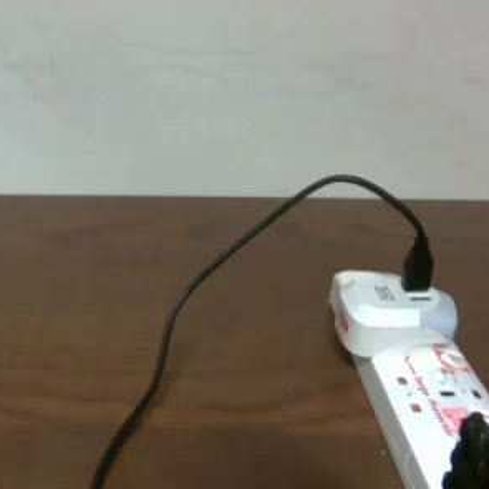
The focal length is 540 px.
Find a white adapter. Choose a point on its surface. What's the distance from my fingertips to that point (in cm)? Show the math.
Where the fingertips would meet: pixel (169, 478), depth ≈ 9.5 cm
White adapter: pixel (395, 324), depth ≈ 31.2 cm
Forward = object depth - fingertip depth = 31.2 - 9.5 = 21.7 cm
Right of the fingertips ≈ 13.1 cm
Down from the fingertips ≈ -1.0 cm
Total distance = √(forward² + right² + down²) = √(21.7² + 13.1² + (-1.0)²) = 25.4 cm
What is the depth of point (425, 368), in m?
0.31
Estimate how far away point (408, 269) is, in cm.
33.4
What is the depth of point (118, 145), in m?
0.59
